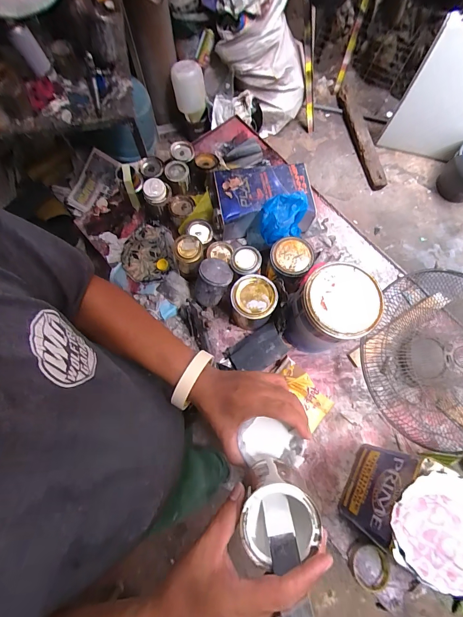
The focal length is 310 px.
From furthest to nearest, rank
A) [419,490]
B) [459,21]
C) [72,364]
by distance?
1. [459,21]
2. [419,490]
3. [72,364]

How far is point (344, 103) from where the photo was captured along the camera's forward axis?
6.216ft

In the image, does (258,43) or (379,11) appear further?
(379,11)

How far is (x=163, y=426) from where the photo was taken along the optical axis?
17.01 inches

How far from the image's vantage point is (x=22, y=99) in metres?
0.923

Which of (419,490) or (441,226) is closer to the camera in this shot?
(419,490)

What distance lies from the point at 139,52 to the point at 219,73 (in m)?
0.406

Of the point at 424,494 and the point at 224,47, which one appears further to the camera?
the point at 224,47

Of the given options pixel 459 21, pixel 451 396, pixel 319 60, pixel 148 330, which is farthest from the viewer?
pixel 319 60

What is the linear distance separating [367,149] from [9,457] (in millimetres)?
2159

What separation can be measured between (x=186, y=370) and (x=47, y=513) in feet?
0.653

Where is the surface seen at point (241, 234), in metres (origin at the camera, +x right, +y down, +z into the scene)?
(0.029, -0.206, 0.861)

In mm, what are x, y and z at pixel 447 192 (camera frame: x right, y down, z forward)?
(1249, -671, 1782)

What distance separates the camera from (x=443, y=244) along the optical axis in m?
1.711

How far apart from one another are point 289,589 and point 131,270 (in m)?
0.749

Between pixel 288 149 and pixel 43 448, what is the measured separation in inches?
80.72

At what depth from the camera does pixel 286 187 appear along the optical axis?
819mm

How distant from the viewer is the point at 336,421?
2.509 feet

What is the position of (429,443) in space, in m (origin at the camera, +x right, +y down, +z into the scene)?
(0.481, 0.328, 0.750)

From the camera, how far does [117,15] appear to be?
0.998 meters

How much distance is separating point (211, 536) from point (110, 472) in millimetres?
125

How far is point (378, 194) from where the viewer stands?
5.852 ft

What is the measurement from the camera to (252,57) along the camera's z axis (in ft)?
4.873
